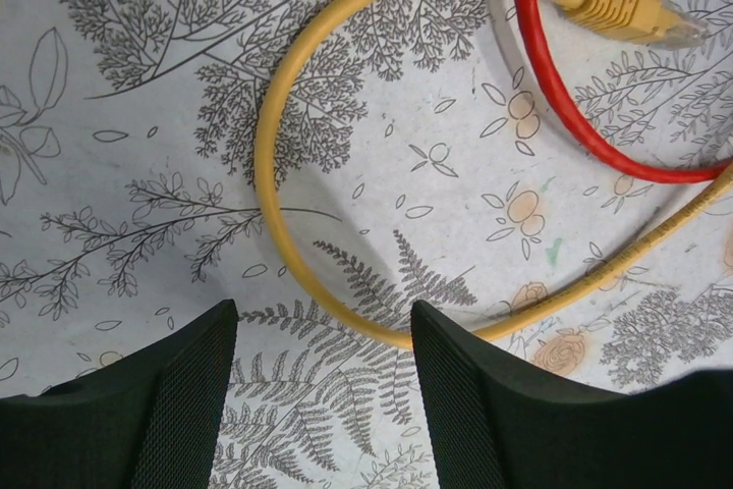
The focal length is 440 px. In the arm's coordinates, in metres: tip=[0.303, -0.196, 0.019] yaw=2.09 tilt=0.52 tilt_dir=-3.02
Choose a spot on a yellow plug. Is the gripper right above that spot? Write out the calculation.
Yellow plug: at (633, 20)
Where the gripper would land: (322, 297)
Offset right in the picture ~ 0.092 m
Offset up in the picture ~ 0.089 m
Picture right, in the arm's axes = (cos(yaw), sin(yaw)) = (cos(2.09), sin(2.09)) = (-0.496, 0.868)
Picture up, in the arm's axes = (-sin(yaw), cos(yaw)) = (-0.868, -0.496)
Move = offset right * picture right + offset up * picture up = 0.092 * (-0.496, 0.868) + 0.089 * (-0.868, -0.496) = (-0.123, 0.036) m
Goal = tip + move = (0.303, -0.196) + (-0.123, 0.036) = (0.180, -0.160) m
Length of the move = sqrt((-0.123)**2 + 0.036**2) = 0.128 m
Lined up (within 0.02 m)? 0.128 >= 0.02, so no
